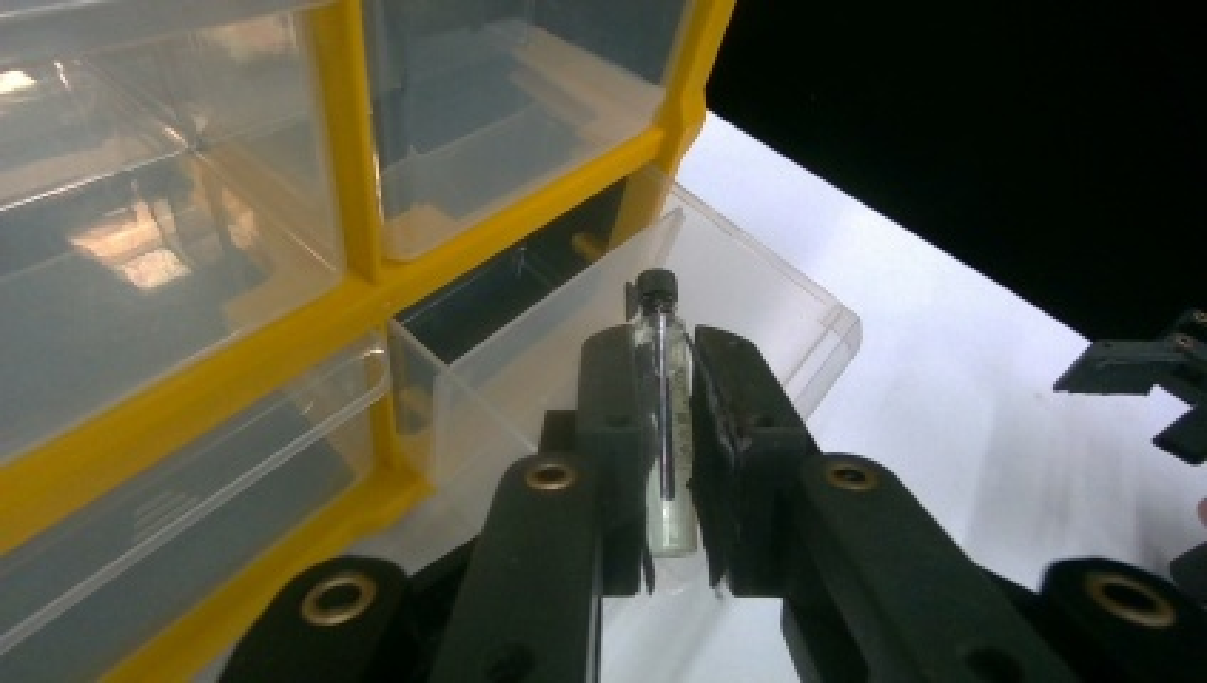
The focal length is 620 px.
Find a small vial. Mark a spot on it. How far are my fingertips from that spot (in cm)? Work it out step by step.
Where the fingertips would meet: pixel (656, 382), depth ~ 11.4 cm
Small vial: pixel (659, 331), depth ~ 9.4 cm
Ahead = object depth - fingertip depth = 9.4 - 11.4 = -2.0 cm
Right of the fingertips ~ -0.1 cm
Down from the fingertips ~ -0.9 cm
Total distance = sqrt(ahead**2 + right**2 + down**2) = sqrt((-2.0)**2 + (-0.1)**2 + (-0.9)**2) = 2.2 cm
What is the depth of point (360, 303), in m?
0.144
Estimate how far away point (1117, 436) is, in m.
0.347
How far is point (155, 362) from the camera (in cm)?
11.8
